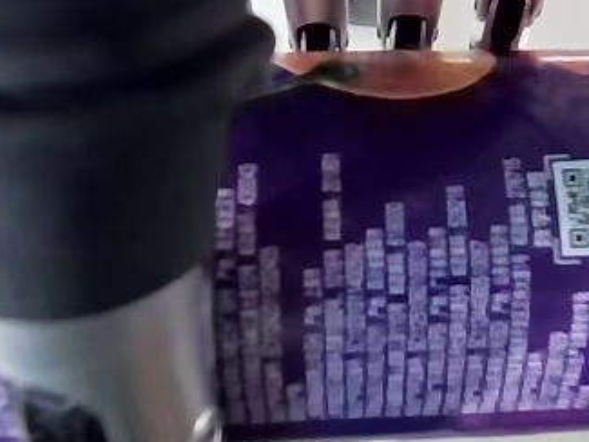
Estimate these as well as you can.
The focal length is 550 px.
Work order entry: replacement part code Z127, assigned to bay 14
<question>Quick sanity check: the can at <566, 234> more than 20 cm out from the camera? True or false?</question>
<answer>False.</answer>
<question>Quick one: the spot at pixel <216, 15> or the spot at pixel <441, 365>, which is farther out from the camera?</question>
<answer>The spot at pixel <441, 365>.</answer>
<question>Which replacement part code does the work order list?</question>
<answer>Z127</answer>
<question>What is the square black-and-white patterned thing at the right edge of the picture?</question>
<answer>It is a QR code.</answer>
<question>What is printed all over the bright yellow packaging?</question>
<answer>The packaging is actually dark purple, and it is covered in lines of small pale text.</answer>
<question>Distance between the can at <566, 234> and the spot at pixel <441, 365> please
Report lengths in cm. Round it.</question>
<answer>About 3 cm.</answer>
<question>Check if the spot at pixel <144, 2> is closer to camera than the spot at pixel <482, 276>. True or false?</question>
<answer>True.</answer>
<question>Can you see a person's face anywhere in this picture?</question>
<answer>No, there is no face in view.</answer>
